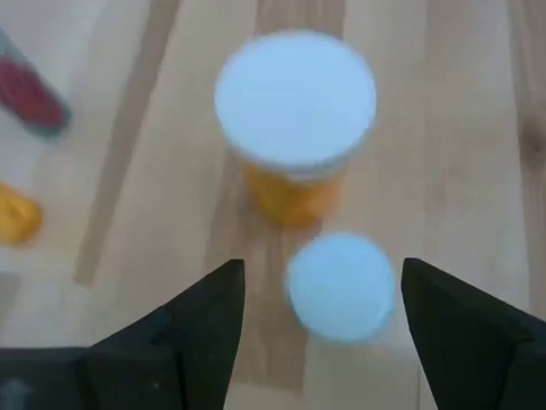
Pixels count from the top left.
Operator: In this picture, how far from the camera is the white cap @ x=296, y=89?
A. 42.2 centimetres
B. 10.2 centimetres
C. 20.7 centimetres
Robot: B.
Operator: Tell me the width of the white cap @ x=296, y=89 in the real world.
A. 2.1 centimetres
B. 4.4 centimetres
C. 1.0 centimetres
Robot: B.
